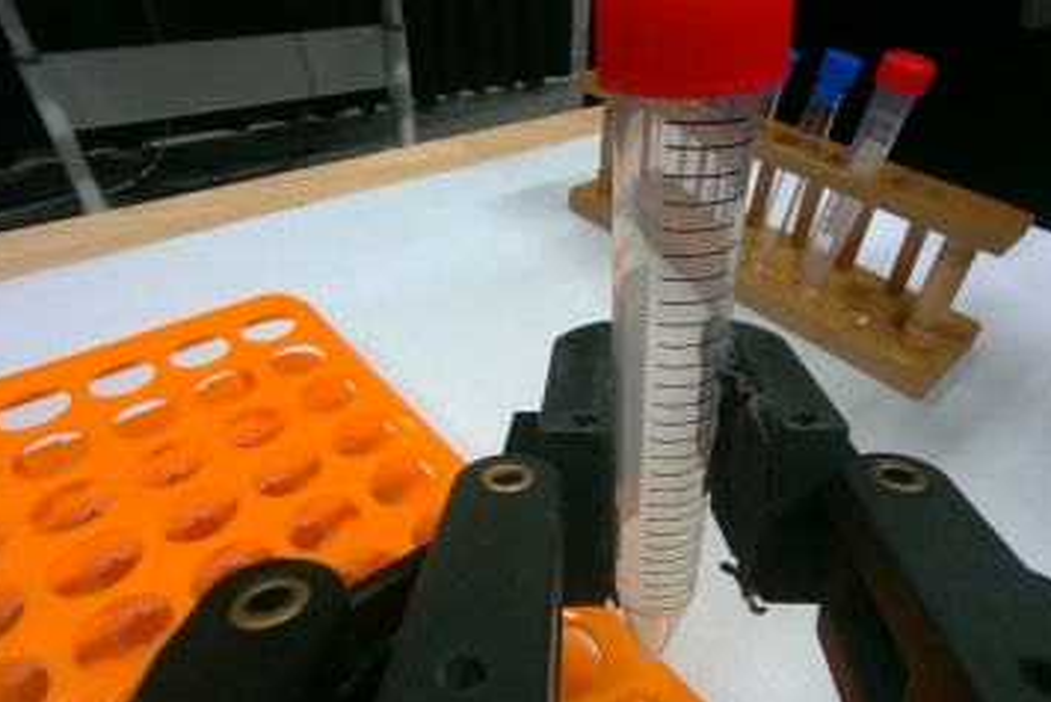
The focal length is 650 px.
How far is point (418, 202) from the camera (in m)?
0.41
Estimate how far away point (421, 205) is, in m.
0.41
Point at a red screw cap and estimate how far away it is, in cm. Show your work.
Pixel: (679, 48)
Edges: (599, 48), (786, 48)
Size in pixels = 786 - 599 = 187 px
Physical size ~ 1.9 cm
Distance = focal length * physical size / size in pixels = 650 * 1.9 / 187 = 6.6 cm
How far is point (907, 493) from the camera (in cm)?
6.9
